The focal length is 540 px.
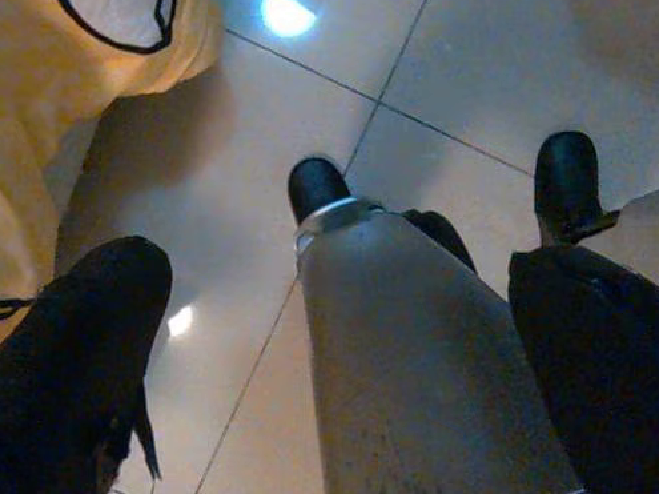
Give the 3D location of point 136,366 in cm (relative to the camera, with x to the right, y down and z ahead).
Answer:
(-3.0, 1.9, 8.3)

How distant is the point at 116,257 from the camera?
0.291 feet

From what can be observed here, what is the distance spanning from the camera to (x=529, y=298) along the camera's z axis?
9.7 cm

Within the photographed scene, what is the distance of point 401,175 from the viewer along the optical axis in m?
0.632

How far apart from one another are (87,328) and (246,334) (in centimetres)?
59.6

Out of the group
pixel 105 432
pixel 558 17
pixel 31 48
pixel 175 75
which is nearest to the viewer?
pixel 105 432

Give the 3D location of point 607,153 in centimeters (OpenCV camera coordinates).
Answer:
(31.9, -10.8, 63.8)

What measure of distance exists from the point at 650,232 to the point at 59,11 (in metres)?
0.407

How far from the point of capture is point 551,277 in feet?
0.307

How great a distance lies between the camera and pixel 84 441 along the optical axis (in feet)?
0.214

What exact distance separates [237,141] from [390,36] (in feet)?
0.676

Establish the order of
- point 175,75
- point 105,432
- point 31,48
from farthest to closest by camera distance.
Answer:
point 175,75, point 31,48, point 105,432

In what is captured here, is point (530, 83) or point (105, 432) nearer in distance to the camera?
point (105, 432)

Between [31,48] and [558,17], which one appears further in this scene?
[558,17]

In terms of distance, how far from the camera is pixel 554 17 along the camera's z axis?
59.5 cm

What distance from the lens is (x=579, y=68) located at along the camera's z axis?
611 mm

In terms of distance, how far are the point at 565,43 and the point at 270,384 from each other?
0.517 metres

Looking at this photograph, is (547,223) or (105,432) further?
(547,223)

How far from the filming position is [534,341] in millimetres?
93

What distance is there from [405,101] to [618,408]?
57.2 centimetres

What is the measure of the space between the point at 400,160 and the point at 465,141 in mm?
77

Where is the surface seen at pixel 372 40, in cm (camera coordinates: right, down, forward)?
(4.7, -22.8, 59.3)

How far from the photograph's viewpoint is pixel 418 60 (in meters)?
0.601
